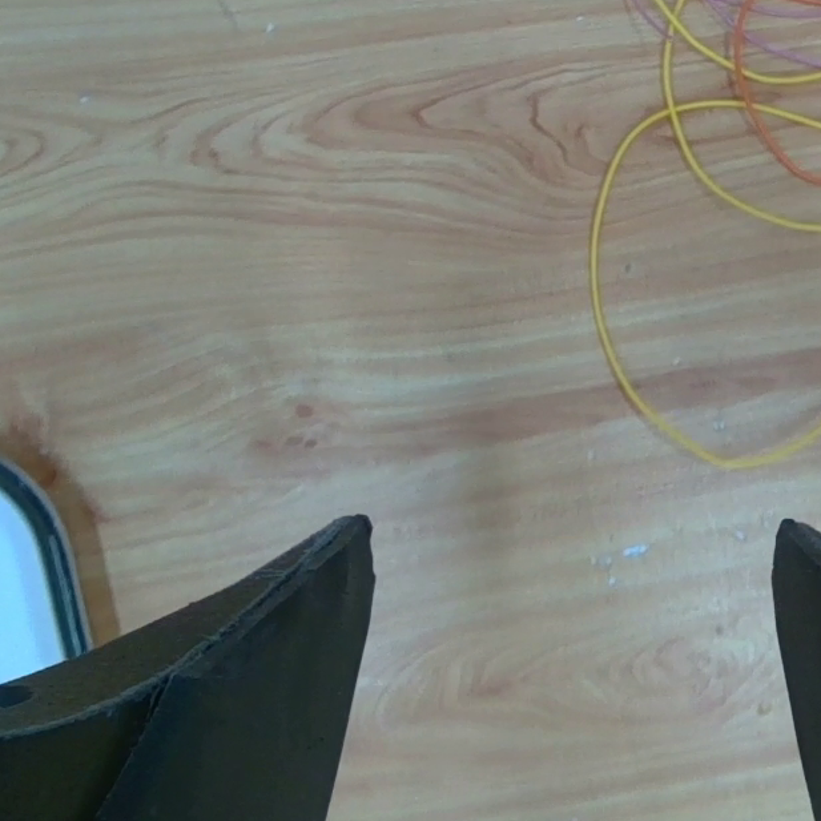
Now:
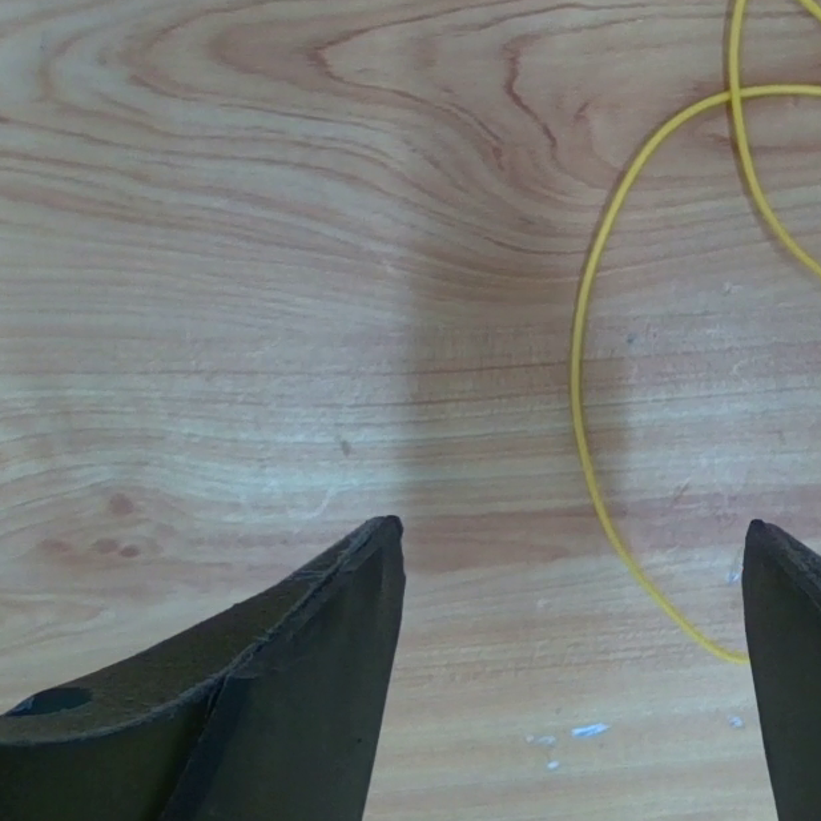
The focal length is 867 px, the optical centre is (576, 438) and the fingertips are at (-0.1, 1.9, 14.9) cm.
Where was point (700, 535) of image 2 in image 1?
[693, 398]
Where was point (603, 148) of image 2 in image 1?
[595, 151]
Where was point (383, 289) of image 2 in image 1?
[467, 251]
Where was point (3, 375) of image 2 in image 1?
[228, 330]
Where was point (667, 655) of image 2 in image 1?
[683, 487]
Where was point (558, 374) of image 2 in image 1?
[584, 295]
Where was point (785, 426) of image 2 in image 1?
[738, 316]
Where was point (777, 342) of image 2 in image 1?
[724, 261]
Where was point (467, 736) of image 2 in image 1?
[549, 562]
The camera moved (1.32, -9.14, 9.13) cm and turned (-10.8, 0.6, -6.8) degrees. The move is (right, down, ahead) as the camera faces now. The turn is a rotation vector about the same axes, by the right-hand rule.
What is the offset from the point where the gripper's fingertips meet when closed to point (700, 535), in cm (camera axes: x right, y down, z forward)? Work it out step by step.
Match in image 1: (693, 398)
Lens distortion: small
Corrected for the turn = (693, 398) rotated by (10.8, -0.6, 6.8) degrees = (700, 246)
Disparity in y = 246 − 535 = -289 px
Pixels from centre = 246 − 438 = -192 px
Depth = (focal length × move down − pixels from centre × move ahead) / disparity = (867 × (-9.14) − (-192) × 9.13) / (-289) = (-7924.38 − (-1752.96)) / (-289) = -6171.42 / (-289) = 21.4 cm
Right of the camera = (x − centre x) × depth / focal length = (700 − 576) × 21.4 / 867 = 3.1 cm
Down from the camera = (y − centre y) × depth / focal length = (535 − 438) × 21.4 / 867 = 2.4 cm
Offset = (right, down, depth) − fingertips = (3.1, 2.4, 21.4) − (-0.1, 1.9, 14.9) = (3.2, 0.5, 6.5) cm
Between the fingers? no
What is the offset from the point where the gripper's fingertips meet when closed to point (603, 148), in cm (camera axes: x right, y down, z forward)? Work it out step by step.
Match in image 1: (595, 151)
Lens distortion: small
Corrected for the turn = (595, 151) rotated by (10.8, -0.6, 6.8) degrees = (634, -40)
Disparity in y = -40 − 148 = -188 px
Pixels from centre = -40 − 438 = -478 px
Depth = (focal length × move down − pixels from centre × move ahead) / disparity = (867 × (-9.14) − (-478) × 9.13) / (-188) = (-7924.38 − (-4364.14)) / (-188) = -3560.24 / (-188) = 18.9 cm
Right of the camera = (x − centre x) × depth / focal length = (603 − 576) × 18.9 / 867 = 0.6 cm
Down from the camera = (y − centre y) × depth / focal length = (148 − 438) × 18.9 / 867 = -6.3 cm
Offset = (right, down, depth) − fingertips = (0.6, -6.3, 18.9) − (-0.1, 1.9, 14.9) = (0.7, -8.2, 4.0) cm
Between the fingers? no
